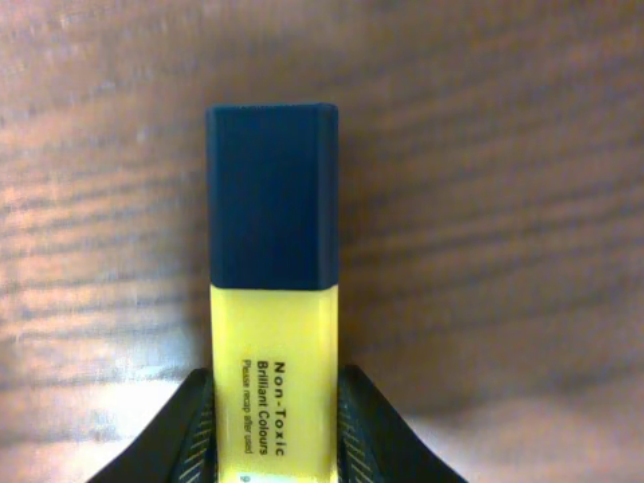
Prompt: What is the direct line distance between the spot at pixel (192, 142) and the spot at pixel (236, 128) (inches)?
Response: about 0.9 inches

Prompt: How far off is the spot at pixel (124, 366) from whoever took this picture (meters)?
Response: about 0.099 meters

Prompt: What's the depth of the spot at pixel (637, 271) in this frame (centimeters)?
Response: about 9.5 centimeters

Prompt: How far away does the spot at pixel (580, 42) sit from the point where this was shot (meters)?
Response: about 0.088 meters

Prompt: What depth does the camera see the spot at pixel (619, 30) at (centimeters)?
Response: about 8.8 centimeters

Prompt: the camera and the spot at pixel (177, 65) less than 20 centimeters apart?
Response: yes

